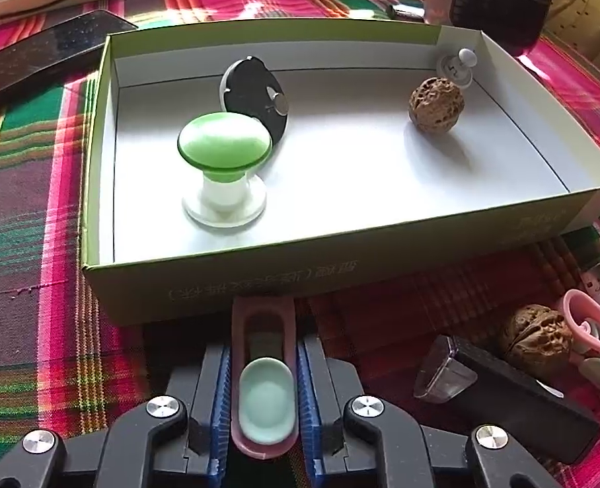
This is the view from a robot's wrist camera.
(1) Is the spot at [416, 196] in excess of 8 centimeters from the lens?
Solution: yes
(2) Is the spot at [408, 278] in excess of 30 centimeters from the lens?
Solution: no
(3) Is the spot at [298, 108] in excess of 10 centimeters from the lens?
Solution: yes
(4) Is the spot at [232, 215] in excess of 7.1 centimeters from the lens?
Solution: yes
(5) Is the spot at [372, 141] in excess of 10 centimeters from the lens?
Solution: yes
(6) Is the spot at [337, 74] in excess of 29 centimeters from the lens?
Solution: no
